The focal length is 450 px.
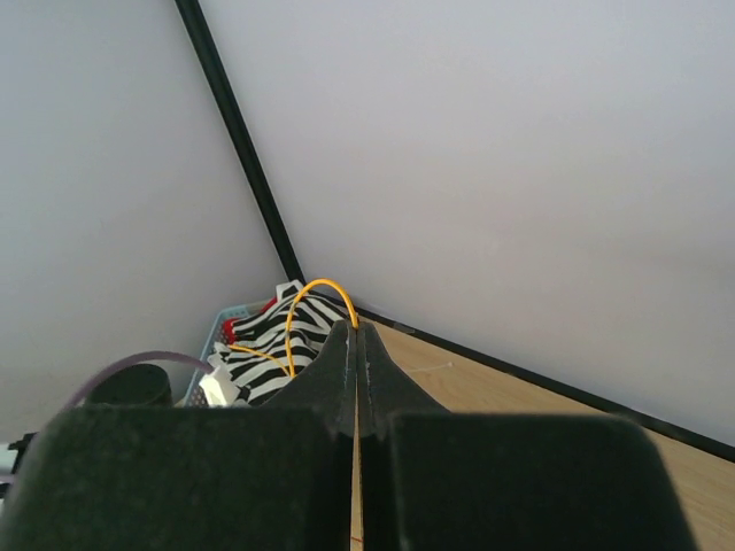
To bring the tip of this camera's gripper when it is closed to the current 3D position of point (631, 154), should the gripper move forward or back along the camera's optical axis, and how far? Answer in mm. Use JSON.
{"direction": "forward", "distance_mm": 346}

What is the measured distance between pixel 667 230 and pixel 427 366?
1.556 feet

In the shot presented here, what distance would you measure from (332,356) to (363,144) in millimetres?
689

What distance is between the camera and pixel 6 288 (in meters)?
0.721

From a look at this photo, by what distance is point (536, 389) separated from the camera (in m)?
0.762

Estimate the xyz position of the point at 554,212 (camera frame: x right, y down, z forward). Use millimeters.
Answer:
(245, -87, 600)

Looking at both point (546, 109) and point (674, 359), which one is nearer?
point (546, 109)

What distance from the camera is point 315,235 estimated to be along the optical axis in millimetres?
1028

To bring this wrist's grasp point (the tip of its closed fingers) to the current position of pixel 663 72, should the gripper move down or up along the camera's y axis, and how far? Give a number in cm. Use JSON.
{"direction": "up", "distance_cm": 21.7}

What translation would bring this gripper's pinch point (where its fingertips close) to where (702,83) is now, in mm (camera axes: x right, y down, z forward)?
(317, -201, 270)

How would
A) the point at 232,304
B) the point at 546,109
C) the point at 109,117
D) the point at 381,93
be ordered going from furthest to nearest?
1. the point at 232,304
2. the point at 109,117
3. the point at 381,93
4. the point at 546,109

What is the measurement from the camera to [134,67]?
2.587ft

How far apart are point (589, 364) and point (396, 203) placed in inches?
16.27

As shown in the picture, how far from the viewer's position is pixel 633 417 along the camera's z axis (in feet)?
2.285

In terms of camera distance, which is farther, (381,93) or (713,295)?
(381,93)

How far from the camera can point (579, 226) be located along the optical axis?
0.589m

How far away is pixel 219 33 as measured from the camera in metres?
0.823

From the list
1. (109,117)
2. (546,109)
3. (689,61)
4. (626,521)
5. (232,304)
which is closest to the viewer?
(626,521)

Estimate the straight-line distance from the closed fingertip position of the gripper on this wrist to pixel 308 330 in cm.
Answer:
75.3

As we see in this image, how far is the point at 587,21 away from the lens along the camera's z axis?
447 mm

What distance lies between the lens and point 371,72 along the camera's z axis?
655mm

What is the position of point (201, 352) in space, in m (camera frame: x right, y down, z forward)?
(-0.386, 0.170, 1.027)

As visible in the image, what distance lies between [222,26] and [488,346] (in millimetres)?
766

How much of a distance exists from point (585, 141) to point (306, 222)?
2.083ft

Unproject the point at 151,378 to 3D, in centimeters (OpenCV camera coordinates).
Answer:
(-20.4, 9.3, 41.6)

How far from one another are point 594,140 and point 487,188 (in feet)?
0.535

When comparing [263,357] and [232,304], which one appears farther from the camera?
[232,304]
